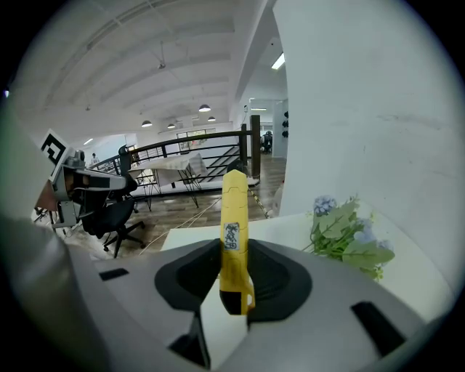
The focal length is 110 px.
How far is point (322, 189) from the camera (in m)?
0.465
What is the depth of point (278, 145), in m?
4.414
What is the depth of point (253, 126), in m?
1.734
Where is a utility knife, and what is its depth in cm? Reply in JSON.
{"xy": [234, 233], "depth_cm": 10.0}
